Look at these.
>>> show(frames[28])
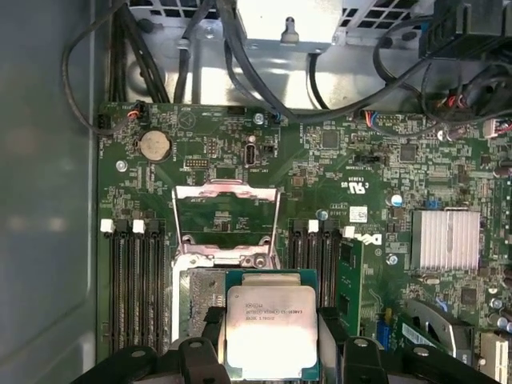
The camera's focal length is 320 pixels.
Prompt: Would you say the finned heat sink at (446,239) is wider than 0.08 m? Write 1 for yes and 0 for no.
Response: 0

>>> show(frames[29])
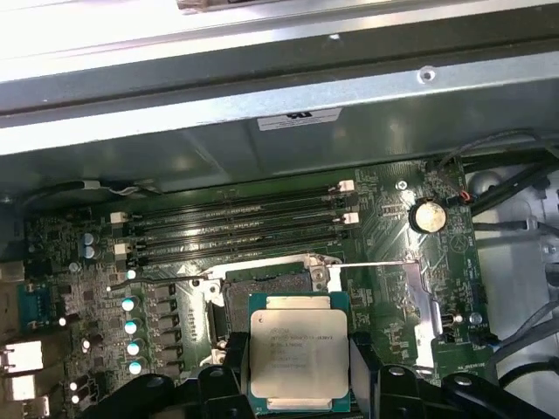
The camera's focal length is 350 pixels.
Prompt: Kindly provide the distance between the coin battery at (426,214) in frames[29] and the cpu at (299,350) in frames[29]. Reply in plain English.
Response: In the real scene, the coin battery at (426,214) in frames[29] and the cpu at (299,350) in frames[29] are separated by 0.131 m, point to point.

